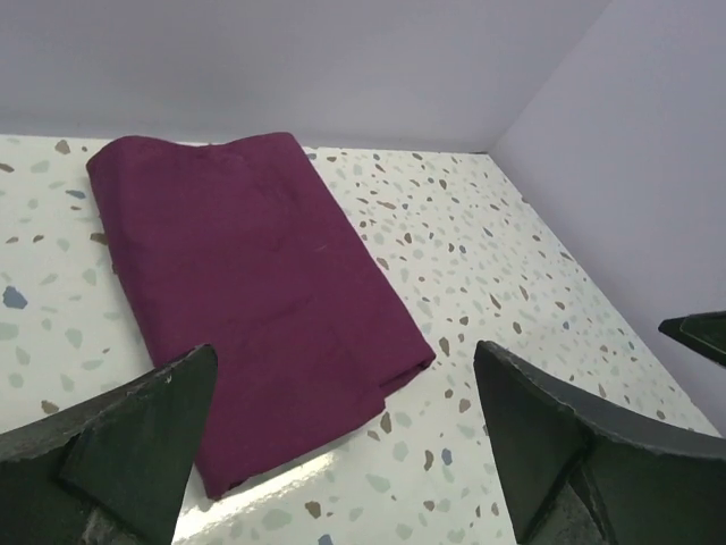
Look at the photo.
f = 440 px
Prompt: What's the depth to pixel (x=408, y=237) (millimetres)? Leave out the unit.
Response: 596

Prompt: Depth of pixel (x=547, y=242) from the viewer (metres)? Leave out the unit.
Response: 0.782

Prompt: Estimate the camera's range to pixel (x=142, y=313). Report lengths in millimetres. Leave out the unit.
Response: 337

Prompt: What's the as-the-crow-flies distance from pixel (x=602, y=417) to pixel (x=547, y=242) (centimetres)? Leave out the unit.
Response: 75.4

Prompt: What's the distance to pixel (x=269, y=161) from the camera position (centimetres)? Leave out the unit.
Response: 49.8

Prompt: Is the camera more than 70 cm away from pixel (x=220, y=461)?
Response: Nope.

